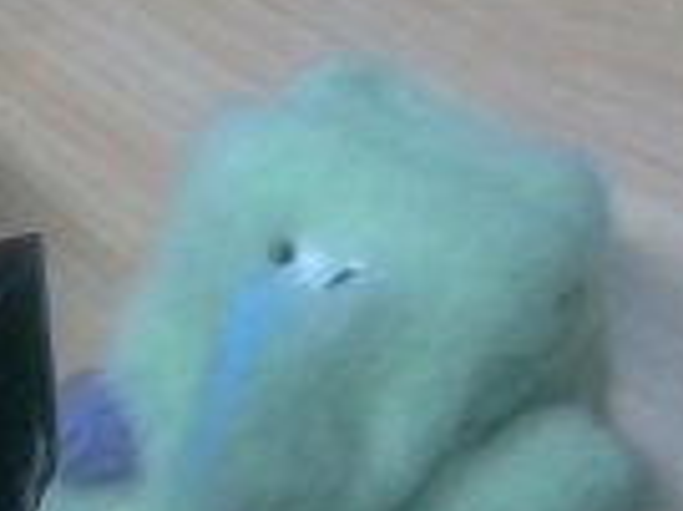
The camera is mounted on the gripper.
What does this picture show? A blurry close-up of a soft, fuzzy green object that looks like a plush toy, lying on a wood-grain surface.
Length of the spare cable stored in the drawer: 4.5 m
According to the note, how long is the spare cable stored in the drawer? 4.5 m
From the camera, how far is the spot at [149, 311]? 164 mm
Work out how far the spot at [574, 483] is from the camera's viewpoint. 155 mm
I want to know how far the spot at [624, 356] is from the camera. 188 mm
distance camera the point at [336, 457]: 143 mm
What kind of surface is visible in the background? Light wood-grain surface
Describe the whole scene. A fuzzy, pale green object resembling a plush toy fills much of the view, with a light blue streak, a small white patch and dark marks on it. A purple rounded part sits near the left edge beside a black object that may be part of the gripper. Behind it all is a light brown surface with wood grain.
